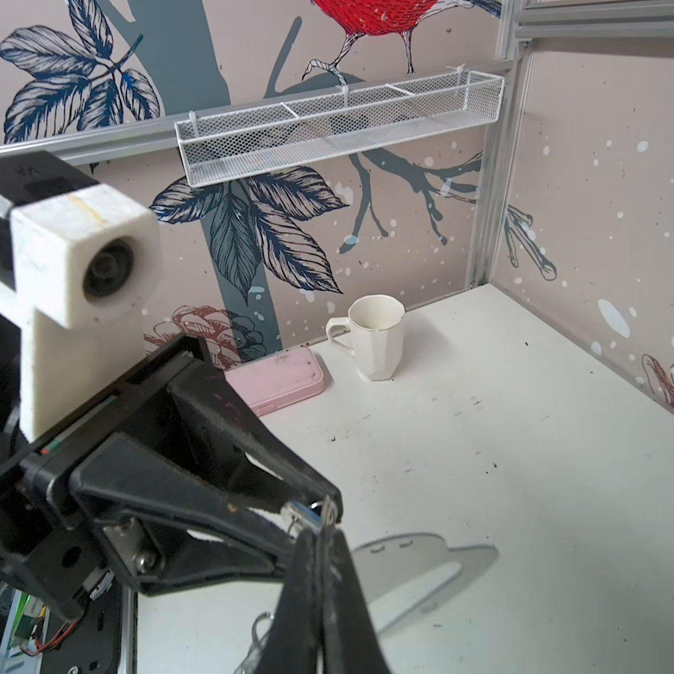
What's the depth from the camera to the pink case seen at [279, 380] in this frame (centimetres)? Approximately 60 centimetres.
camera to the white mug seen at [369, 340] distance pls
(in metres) Approximately 0.55 metres.
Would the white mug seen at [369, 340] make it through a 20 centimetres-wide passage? Yes.
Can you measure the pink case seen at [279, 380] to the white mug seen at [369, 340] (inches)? Approximately 6 inches.
